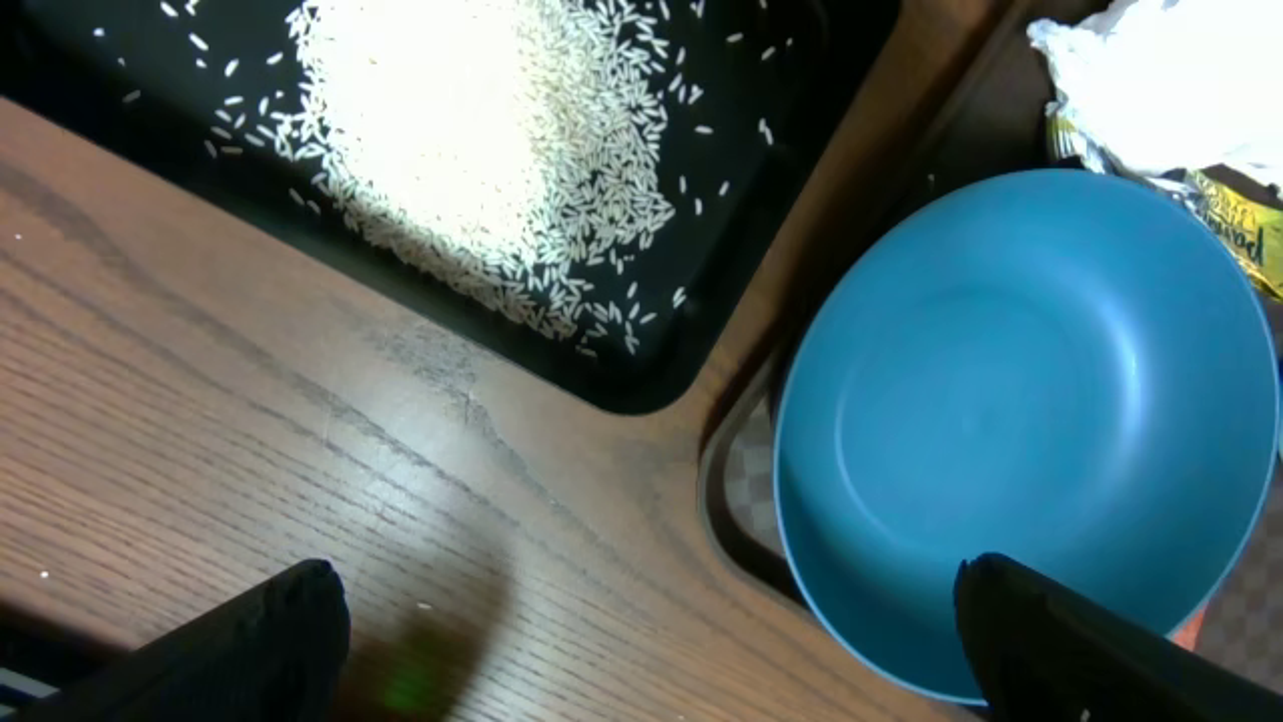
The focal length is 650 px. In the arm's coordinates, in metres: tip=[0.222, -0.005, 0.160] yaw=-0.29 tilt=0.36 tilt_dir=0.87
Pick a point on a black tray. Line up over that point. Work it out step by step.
Black tray: at (65, 77)
Going straight down, the gripper lands at: (583, 402)
Gap right in the image ≈ -0.176 m
Gap up in the image ≈ 0.112 m
Image right, in the arm's axes = (cos(yaw), sin(yaw)) = (cos(-0.29), sin(-0.29)) = (0.958, -0.286)
Image up, in the arm's axes = (-sin(yaw), cos(yaw)) = (0.286, 0.958)
Move = gap right × image right + gap up × image up = -0.176 × (0.958, -0.286) + 0.112 × (0.286, 0.958) = (-0.137, 0.158) m
Goal = tip + move = (0.222, -0.005) + (-0.137, 0.158) = (0.085, 0.153) m
Length of the move = √((-0.137)² + 0.158²) = 0.209 m
Lined up before moving (within 0.02 m)? 0.209 ≥ 0.02, so no
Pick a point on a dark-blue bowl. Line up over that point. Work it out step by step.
Dark-blue bowl: at (1031, 408)
Going straight down, the gripper lands at: (583, 402)
Gap right in the image ≈ 0.197 m
Gap up in the image ≈ -0.009 m
Image right, in the arm's axes = (cos(yaw), sin(yaw)) = (cos(-0.29), sin(-0.29)) = (0.958, -0.286)
Image up, in the arm's axes = (-sin(yaw), cos(yaw)) = (0.286, 0.958)
Move = gap right × image right + gap up × image up = 0.197 × (0.958, -0.286) + (-0.009) × (0.286, 0.958) = (0.186, -0.065) m
Goal = tip + move = (0.222, -0.005) + (0.186, -0.065) = (0.408, -0.070) m
Length of the move = √(0.186² + (-0.065)²) = 0.197 m
Lined up before moving (within 0.02 m)? 0.197 ≥ 0.02, so no
